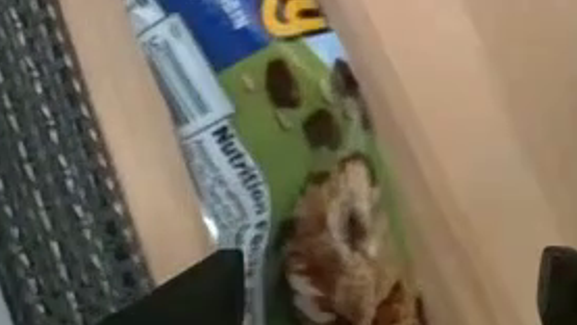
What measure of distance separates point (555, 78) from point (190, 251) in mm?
80

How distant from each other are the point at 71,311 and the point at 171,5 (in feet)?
0.21

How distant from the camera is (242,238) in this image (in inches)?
4.62

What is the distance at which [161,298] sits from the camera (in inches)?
3.38

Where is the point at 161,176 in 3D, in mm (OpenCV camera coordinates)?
(-25, 3, 134)

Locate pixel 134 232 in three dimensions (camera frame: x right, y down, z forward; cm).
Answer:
(-3.0, 1.4, 13.4)

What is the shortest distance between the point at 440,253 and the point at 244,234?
0.04 metres

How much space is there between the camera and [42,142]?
13.6 centimetres

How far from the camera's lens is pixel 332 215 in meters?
0.12

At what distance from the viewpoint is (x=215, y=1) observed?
0.12 meters

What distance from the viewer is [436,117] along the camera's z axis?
133mm

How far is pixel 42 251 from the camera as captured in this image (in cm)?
13.5

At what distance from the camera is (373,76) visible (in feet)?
0.44

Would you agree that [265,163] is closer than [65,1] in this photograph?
Yes

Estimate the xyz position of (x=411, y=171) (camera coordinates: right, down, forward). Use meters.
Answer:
(0.024, 0.002, 0.133)

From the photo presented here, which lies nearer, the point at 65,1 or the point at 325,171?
the point at 325,171

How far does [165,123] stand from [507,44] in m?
0.07

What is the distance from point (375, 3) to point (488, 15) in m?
0.02

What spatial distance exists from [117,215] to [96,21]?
0.04 metres

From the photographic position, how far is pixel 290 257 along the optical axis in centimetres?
11.7
